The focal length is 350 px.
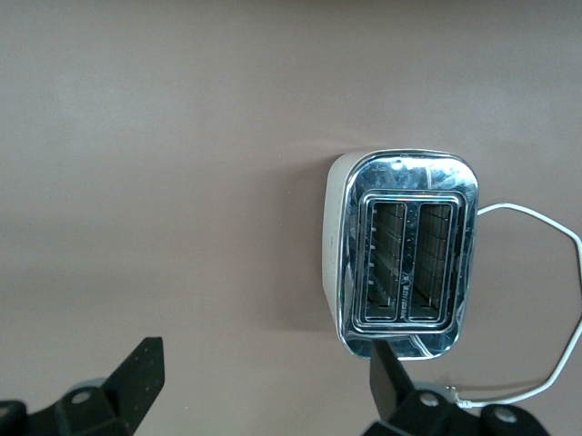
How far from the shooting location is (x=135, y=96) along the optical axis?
1.708ft

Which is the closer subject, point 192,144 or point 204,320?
point 192,144

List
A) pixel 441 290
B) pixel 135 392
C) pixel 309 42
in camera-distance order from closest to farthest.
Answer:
pixel 135 392 < pixel 441 290 < pixel 309 42

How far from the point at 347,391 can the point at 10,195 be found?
2.108 feet

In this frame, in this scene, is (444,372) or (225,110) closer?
(225,110)

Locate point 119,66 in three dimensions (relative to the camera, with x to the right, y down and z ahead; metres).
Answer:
(-0.255, -0.225, 0.512)

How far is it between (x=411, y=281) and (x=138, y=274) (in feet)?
1.39

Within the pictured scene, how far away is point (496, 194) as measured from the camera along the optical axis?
56.8 cm

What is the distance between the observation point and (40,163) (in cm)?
53.3

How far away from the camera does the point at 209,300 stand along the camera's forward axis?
58.3cm

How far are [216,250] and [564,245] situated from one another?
1.906ft

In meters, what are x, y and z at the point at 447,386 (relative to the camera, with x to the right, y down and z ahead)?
(0.279, 0.302, 0.630)

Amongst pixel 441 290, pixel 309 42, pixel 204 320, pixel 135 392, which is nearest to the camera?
pixel 135 392

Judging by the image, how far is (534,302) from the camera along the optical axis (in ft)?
1.98

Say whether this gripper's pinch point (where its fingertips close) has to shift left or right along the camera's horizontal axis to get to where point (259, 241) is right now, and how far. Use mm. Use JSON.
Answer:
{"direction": "left", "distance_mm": 43}

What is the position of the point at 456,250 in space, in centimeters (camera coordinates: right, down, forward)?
(18.4, 3.5, 39.7)

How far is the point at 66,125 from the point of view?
52.5 centimetres

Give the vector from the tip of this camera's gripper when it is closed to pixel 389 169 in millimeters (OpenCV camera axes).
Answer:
(113, -113, 211)

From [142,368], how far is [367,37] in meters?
0.53

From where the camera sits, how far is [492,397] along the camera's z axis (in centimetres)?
63.7

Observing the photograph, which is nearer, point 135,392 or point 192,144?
point 135,392

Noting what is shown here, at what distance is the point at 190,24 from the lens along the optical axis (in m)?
0.51

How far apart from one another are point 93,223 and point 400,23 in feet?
1.84

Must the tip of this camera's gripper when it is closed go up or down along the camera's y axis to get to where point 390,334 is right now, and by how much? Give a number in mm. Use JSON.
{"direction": "down", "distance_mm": 75}

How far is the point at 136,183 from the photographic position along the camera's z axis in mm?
544

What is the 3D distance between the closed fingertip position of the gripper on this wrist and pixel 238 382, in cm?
51.0

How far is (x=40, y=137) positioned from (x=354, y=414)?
695mm
